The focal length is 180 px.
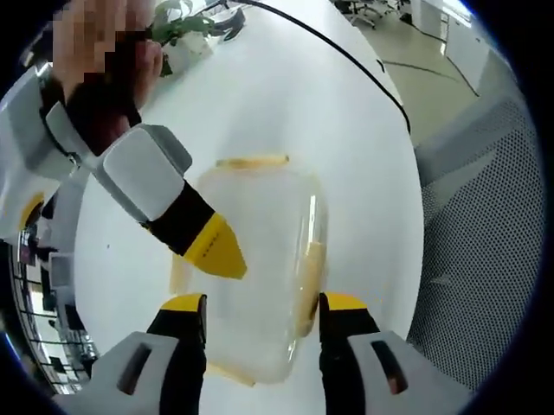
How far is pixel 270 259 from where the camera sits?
0.199m

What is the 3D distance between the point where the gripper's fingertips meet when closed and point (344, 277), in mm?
92

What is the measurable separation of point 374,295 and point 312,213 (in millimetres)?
112

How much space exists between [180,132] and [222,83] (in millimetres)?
144

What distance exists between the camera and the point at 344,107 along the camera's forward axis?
0.215 meters

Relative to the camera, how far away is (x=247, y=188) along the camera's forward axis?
232 millimetres

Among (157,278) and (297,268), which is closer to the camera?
(297,268)

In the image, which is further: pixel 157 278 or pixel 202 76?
pixel 202 76

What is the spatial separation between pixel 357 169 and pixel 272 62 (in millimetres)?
299

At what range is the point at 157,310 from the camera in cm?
24.0

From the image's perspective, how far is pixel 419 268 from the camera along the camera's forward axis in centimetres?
14.0

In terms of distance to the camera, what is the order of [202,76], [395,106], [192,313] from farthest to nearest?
[202,76], [395,106], [192,313]

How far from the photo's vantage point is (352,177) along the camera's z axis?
0.190 metres

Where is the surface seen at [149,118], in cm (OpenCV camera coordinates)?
(-37.4, -28.1, 42.4)

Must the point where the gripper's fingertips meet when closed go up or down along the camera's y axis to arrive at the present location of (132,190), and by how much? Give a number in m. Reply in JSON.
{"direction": "up", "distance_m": 0.057}

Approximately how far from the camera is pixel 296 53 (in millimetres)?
283

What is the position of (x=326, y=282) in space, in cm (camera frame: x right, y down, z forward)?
(5.8, 7.5, 17.3)

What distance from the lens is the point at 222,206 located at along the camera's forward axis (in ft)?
0.781

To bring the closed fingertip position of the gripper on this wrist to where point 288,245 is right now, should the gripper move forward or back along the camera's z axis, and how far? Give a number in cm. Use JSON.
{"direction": "forward", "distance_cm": 7.2}

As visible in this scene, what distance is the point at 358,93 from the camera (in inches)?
8.38

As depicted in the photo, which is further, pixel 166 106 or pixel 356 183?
pixel 166 106

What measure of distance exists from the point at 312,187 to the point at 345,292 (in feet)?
0.398

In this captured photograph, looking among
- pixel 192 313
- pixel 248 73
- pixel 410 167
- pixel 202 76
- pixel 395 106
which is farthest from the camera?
pixel 202 76

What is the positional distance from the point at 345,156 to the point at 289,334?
0.214 meters

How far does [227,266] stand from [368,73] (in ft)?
1.153

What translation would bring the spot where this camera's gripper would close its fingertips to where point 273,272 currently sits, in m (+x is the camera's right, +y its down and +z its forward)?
(0.005, 0.019, 0.070)

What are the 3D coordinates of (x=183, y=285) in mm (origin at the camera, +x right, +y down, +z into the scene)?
(-127, 111, 231)
